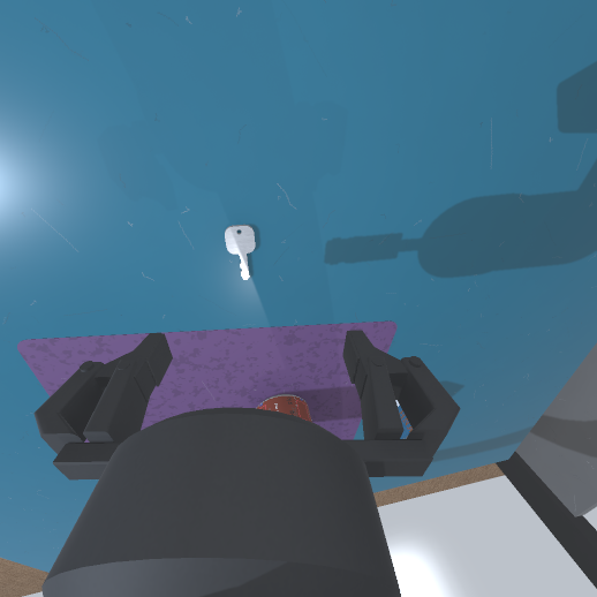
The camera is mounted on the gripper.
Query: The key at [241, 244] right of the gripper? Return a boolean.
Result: False
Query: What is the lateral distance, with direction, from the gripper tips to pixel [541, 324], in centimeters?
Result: right 35.3
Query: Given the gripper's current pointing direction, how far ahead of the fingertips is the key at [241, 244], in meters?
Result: 0.094
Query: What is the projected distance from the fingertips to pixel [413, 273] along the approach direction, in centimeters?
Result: 12.1
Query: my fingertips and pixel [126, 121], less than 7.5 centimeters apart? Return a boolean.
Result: False
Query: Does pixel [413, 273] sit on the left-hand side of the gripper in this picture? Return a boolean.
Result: False
